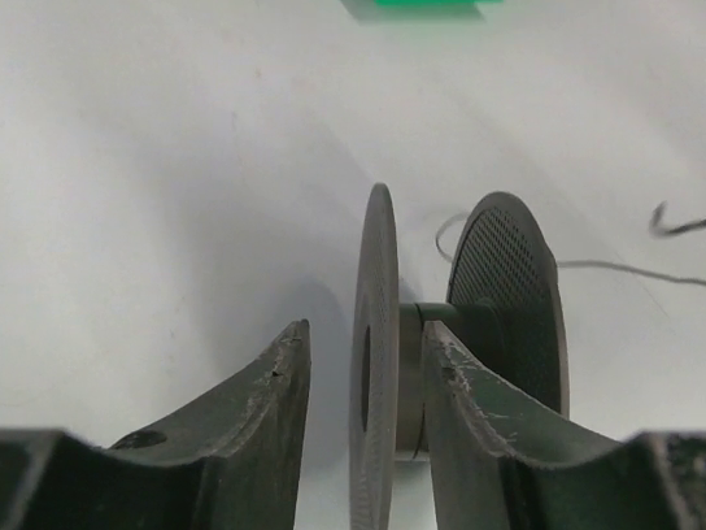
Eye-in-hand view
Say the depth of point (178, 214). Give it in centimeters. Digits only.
42.6

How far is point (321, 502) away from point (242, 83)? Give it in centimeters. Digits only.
33.5

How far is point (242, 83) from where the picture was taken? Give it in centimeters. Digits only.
47.5

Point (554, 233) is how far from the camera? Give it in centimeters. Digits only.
44.3

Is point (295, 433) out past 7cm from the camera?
Yes

